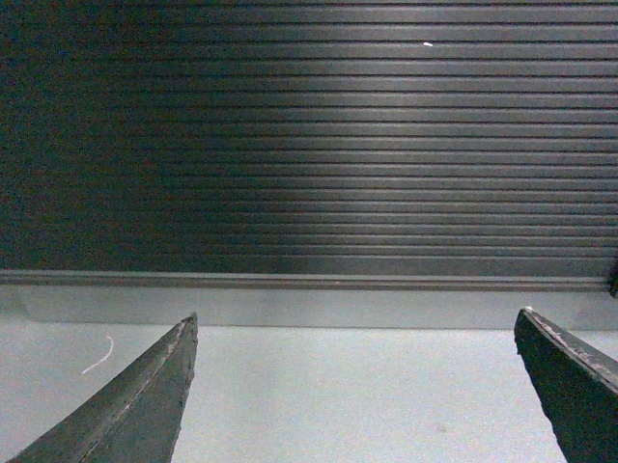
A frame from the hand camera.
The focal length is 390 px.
Query: Camera-wise, the spot at pixel column 521, row 181 or the spot at pixel column 142, row 423, which is closer?
1) the spot at pixel column 521, row 181
2) the spot at pixel column 142, row 423
Result: 2
Query: Camera-wise, the spot at pixel column 259, row 340 or the spot at pixel column 245, row 45, which is closer?
1) the spot at pixel column 259, row 340
2) the spot at pixel column 245, row 45
Result: 2
Query: depth of the spot at pixel column 153, row 223
1) 685 mm
2) 327 mm
Result: 1
Query: Distance of the spot at pixel column 142, row 423 relative to the spot at pixel column 521, row 181?
1) 378 mm
2) 696 mm
3) 2357 mm
4) 1281 mm
Result: 2
